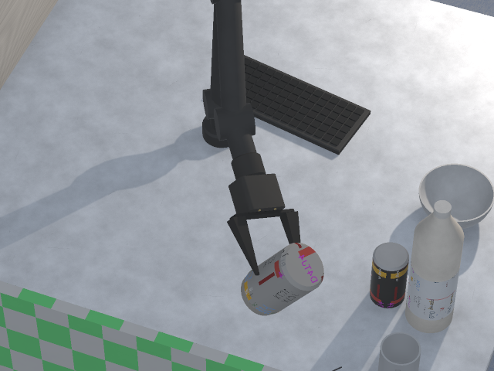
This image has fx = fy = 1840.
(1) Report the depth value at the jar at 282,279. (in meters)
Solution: 3.14 m
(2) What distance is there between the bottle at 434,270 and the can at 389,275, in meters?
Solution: 0.12 m
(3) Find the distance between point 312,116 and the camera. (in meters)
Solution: 3.70 m
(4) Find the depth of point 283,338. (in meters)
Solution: 3.37 m
